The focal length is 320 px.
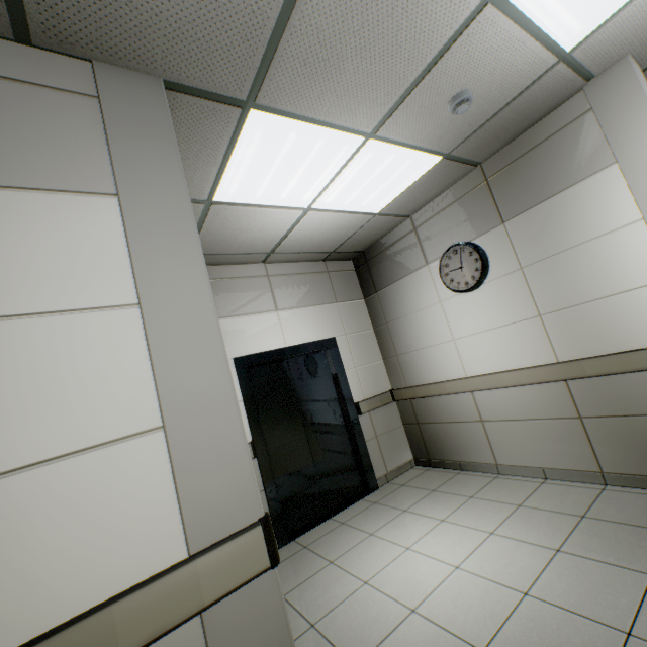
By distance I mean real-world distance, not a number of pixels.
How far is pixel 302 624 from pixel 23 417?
7.72ft

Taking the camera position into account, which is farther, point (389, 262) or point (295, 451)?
point (389, 262)

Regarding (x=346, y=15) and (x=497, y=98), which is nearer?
(x=346, y=15)

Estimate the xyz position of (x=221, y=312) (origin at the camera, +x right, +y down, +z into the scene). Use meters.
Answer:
(-1.22, -0.13, 3.89)

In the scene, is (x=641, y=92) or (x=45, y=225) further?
(x=641, y=92)

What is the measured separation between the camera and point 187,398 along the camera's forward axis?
1.29 m

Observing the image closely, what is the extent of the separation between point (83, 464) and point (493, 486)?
3771 millimetres

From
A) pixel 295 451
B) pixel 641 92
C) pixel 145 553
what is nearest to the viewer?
pixel 145 553

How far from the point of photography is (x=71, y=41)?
4.57 ft

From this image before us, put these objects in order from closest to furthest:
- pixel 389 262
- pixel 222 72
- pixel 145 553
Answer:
pixel 145 553, pixel 222 72, pixel 389 262

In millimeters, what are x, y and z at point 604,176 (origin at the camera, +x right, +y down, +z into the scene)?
(2288, -1200, 2639)

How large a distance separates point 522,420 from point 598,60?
3.15 meters

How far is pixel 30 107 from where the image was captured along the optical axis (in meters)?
1.32

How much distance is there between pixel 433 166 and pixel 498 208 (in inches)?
32.4

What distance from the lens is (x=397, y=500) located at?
3.79 meters

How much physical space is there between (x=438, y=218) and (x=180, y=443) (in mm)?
3720

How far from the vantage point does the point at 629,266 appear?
2592 millimetres

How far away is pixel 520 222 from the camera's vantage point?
3.19 metres

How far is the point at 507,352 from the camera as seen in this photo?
3461 mm

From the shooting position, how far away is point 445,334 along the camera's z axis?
4055 mm

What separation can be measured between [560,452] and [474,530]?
121cm

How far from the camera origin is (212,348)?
1400 mm

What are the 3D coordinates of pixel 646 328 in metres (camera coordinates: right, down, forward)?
(2.56, 0.04, 2.56)
